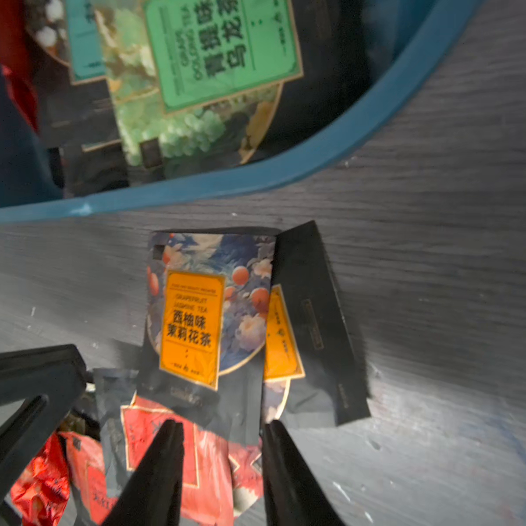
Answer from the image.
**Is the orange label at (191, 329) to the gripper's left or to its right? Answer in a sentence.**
To reach the orange label at (191, 329), the hand has to go left.

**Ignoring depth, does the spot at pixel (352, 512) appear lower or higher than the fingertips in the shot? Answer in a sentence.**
In the shot, the spot at pixel (352, 512) appears lower than the fingertips.

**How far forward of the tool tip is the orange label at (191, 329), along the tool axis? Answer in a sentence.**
The orange label at (191, 329) lies ahead of the gripper tips, along the gripper axis, by 5.4cm.

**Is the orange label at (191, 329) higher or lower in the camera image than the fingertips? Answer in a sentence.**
The orange label at (191, 329) is higher in the camera image.

